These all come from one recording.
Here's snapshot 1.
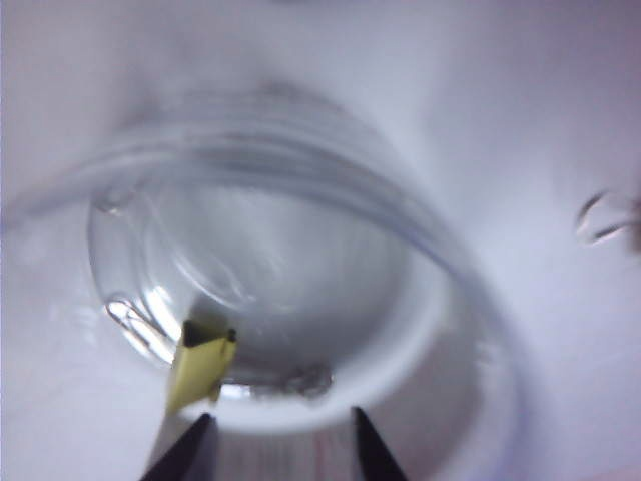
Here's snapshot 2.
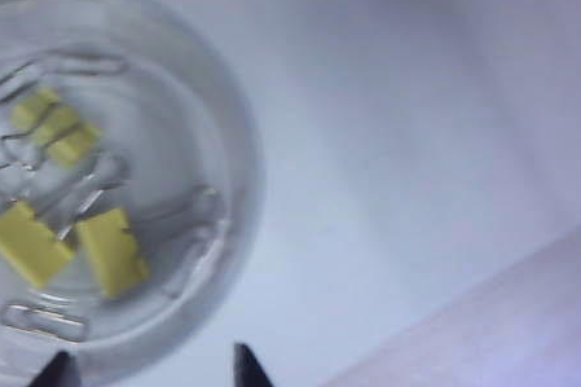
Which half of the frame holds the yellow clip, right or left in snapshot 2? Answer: left
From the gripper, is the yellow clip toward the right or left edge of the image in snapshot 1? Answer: left
